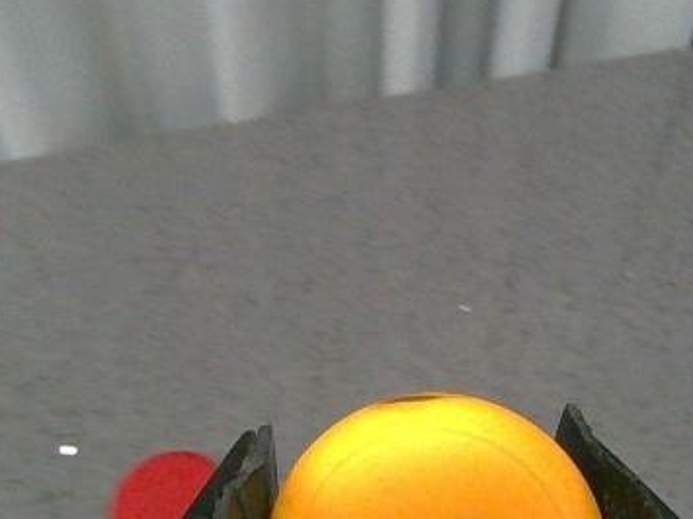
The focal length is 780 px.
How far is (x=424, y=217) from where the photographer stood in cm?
45.5

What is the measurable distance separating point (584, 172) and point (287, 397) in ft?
0.813

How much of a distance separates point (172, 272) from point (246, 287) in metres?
0.044

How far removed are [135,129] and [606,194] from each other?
12.02 inches

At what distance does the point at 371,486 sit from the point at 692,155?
480mm

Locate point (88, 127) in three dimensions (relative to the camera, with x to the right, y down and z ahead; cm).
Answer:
(-16.8, -8.6, 50.7)

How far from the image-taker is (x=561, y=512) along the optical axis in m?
0.079

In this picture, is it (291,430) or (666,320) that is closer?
(291,430)

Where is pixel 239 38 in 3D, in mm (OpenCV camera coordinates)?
(-67, -138, 489)

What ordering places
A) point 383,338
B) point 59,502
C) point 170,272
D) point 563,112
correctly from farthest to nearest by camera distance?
point 563,112, point 170,272, point 383,338, point 59,502

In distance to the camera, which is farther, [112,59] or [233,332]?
[112,59]

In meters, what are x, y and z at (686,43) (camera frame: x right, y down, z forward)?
(0.253, -0.161, 0.588)

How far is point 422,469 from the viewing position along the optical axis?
82 millimetres

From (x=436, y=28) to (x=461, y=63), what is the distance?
0.139 ft

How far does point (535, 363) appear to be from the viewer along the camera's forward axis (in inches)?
14.58

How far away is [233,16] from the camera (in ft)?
1.571

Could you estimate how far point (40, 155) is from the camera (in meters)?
0.503

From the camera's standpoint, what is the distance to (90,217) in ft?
1.502

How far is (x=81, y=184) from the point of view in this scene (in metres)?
0.482

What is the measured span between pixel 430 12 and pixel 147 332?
0.282 m

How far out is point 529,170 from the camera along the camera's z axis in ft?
1.601

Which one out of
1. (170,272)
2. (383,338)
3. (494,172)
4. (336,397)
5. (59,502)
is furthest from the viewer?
(494,172)

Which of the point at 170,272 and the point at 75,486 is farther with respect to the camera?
the point at 170,272
